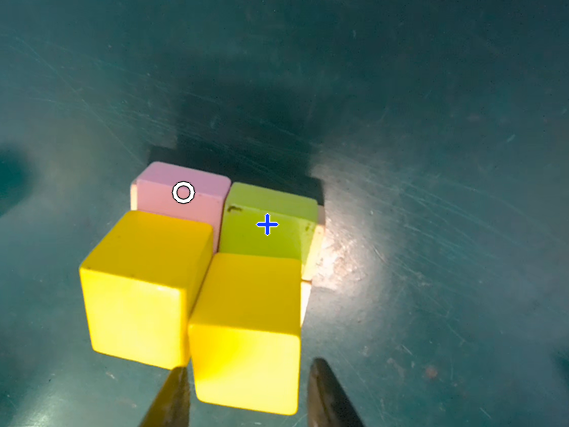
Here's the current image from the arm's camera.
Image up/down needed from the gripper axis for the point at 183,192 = up
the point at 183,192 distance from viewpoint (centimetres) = 11
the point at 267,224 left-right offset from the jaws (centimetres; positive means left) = -1
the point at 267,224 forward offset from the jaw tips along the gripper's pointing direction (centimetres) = 3
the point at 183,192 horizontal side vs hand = left
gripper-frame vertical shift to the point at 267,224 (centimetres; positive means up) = +3
